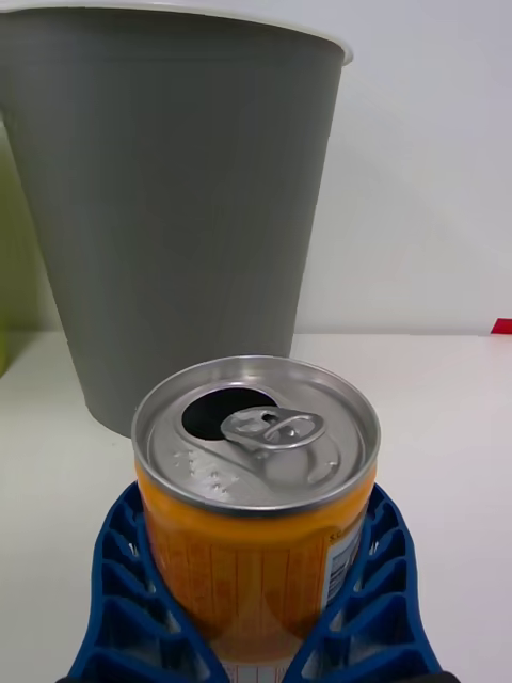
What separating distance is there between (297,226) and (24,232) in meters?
0.263

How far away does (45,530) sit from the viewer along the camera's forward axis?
0.700ft

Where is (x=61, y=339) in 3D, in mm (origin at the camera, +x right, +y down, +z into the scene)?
(-187, -2, 403)

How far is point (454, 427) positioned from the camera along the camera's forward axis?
30.6 cm

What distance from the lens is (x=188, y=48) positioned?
16.1cm

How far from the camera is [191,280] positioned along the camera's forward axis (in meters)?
0.220

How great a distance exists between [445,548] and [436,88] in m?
0.341

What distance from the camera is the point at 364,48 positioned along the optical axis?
32.2 cm

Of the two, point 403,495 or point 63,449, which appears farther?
point 63,449

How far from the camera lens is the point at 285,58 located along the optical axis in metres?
0.177

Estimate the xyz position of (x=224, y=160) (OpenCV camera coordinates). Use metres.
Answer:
(-0.014, -0.083, 0.191)

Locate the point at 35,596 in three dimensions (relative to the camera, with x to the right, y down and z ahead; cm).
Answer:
(-9.7, 11.3, 18.4)

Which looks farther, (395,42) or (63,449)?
(395,42)

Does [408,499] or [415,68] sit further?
[415,68]

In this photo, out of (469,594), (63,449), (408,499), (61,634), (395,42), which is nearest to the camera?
(61,634)

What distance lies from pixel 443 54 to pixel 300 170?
0.710 ft

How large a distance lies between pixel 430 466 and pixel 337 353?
0.501 ft

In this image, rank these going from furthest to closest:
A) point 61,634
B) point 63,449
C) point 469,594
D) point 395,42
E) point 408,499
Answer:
point 395,42 > point 63,449 > point 408,499 > point 469,594 > point 61,634

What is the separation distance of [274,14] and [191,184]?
0.690 ft

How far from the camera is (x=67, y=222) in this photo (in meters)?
0.210

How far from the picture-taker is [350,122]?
34.7 centimetres

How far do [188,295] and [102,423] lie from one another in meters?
0.127

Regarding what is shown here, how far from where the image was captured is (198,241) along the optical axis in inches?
8.23
